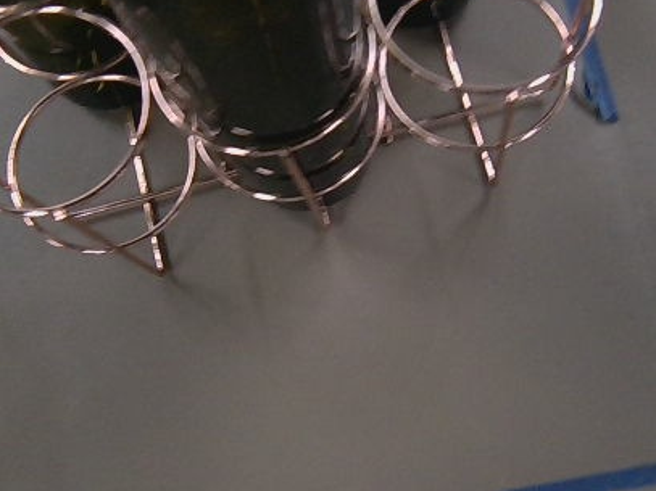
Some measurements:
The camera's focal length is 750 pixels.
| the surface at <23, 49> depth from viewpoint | 378 millimetres |
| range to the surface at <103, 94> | 400 millimetres |
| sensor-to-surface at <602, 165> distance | 378 millimetres |
